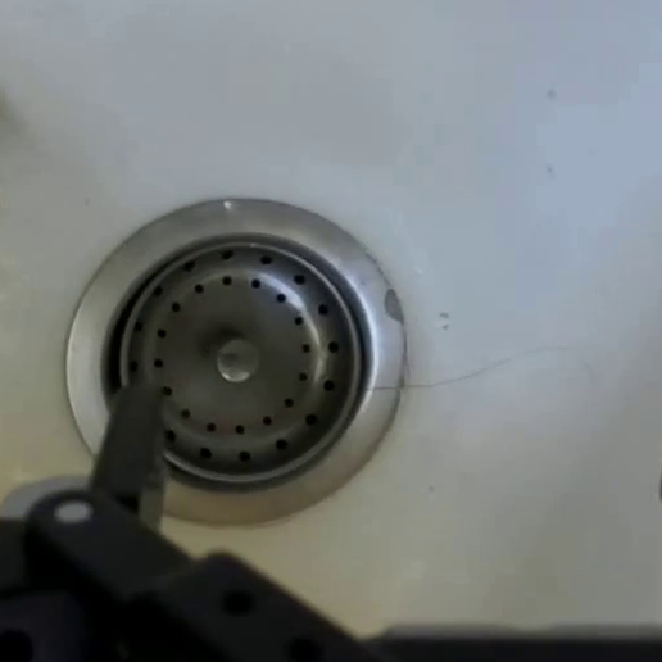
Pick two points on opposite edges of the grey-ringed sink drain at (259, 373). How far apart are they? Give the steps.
Actual span ≈ 11.0 cm
Edges: (114, 252), (364, 461)
Span in pixels = sqrt((364 - 114)^2 + (461 - 252)^2) = 326 px
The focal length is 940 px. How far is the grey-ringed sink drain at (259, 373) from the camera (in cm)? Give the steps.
Distance from the camera = focal length * actual span / span in pixels = 940 * 11.0 / 326 = 31.7 cm
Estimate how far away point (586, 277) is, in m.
0.304
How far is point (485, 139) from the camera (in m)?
0.288
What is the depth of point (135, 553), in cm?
10.5
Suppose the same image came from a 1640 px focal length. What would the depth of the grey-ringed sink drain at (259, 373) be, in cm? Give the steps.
Distance from the camera = focal length * actual span / span in pixels = 1640 * 11.0 / 326 = 55.3 cm
